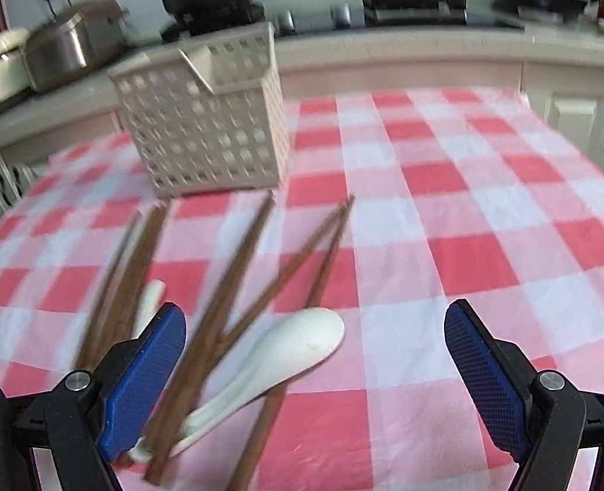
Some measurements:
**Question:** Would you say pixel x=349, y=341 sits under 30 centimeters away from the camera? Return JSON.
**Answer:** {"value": true}

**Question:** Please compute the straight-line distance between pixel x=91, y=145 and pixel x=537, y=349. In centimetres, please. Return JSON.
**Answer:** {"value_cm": 71.6}

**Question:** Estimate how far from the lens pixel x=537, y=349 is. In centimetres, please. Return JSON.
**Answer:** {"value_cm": 17.6}

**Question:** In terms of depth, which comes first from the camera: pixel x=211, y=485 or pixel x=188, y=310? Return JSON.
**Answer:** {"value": "pixel x=211, y=485"}

